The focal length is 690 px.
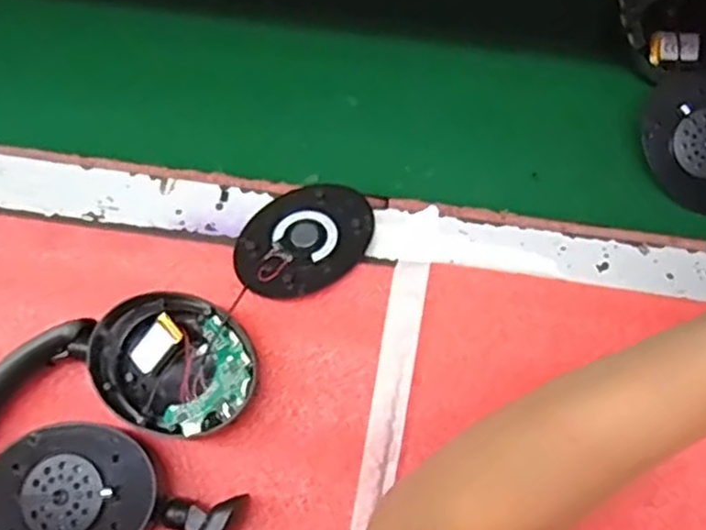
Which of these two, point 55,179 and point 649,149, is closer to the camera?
point 649,149

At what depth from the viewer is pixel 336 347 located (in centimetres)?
39.4

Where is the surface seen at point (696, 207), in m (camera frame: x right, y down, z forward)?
(0.206, -0.034, 0.390)

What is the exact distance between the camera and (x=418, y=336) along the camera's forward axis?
0.388 meters

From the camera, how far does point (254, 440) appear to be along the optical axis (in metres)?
0.384

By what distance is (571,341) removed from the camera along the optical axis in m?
0.375

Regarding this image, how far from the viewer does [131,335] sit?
398mm

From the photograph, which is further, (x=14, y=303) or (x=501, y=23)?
(x=501, y=23)

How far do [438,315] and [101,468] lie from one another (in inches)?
7.51

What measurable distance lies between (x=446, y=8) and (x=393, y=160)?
0.536 meters

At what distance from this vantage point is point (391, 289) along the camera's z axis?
0.399 metres

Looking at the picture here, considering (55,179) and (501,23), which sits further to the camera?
(501,23)

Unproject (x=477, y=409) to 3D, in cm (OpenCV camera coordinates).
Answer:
(7.0, 8.0, 37.3)

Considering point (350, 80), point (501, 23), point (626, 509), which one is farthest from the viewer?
point (501, 23)

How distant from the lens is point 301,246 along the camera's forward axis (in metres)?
0.409

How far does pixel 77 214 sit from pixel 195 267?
0.297ft

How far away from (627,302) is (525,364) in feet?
0.226

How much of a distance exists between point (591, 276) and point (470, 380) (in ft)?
0.311

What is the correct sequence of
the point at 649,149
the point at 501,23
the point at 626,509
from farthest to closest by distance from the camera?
1. the point at 501,23
2. the point at 649,149
3. the point at 626,509

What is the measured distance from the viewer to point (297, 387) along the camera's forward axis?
390 millimetres

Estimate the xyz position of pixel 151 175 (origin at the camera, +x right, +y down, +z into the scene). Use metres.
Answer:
(-0.122, -0.055, 0.453)

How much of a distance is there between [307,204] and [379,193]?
1.78 inches

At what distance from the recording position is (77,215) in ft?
1.483
